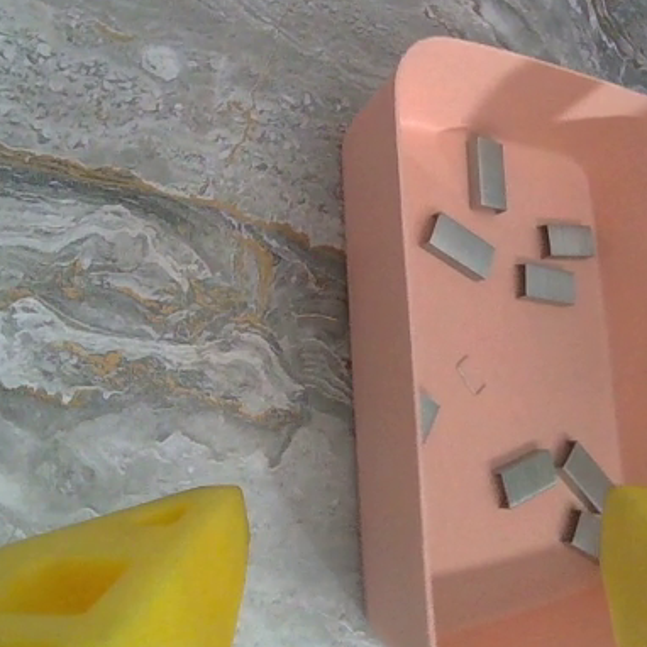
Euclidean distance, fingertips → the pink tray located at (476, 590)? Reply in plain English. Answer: The pink tray sits 5.4 in from the gripper's fingertips.
